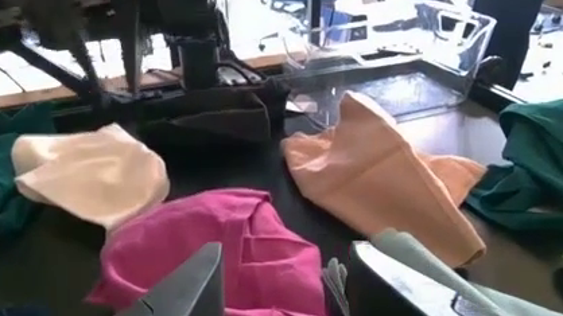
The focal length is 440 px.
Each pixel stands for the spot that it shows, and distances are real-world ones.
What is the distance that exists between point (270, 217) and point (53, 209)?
0.789 feet

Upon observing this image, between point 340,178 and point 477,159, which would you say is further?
point 477,159

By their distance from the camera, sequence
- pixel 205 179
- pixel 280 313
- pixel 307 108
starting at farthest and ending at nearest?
pixel 307 108, pixel 205 179, pixel 280 313

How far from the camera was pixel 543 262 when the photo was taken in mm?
356

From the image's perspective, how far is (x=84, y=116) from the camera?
590 mm

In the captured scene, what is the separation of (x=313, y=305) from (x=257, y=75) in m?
0.46

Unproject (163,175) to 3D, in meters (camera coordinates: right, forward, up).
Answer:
(-0.109, 0.397, -0.016)

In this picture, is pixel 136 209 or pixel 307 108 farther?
pixel 307 108

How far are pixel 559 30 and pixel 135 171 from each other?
4444 mm

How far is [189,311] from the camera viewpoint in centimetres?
6.6

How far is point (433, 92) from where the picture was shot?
2.148ft

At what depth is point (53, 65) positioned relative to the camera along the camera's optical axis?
54.7 centimetres

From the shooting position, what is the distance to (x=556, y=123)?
0.44 meters

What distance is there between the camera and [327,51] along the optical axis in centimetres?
55.5

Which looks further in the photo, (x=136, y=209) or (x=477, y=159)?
(x=477, y=159)

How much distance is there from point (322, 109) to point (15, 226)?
0.37m

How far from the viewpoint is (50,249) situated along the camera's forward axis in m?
0.37

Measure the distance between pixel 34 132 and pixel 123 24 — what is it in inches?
11.52

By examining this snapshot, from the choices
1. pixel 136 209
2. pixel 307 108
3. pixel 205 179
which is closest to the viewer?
pixel 136 209

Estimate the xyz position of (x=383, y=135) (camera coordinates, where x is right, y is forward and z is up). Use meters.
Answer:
(0.091, 0.406, 0.020)

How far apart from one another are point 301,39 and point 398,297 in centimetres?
54.2

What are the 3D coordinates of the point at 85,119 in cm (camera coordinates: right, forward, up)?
(-27.3, 59.1, 5.5)

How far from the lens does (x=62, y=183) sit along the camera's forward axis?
0.37 metres
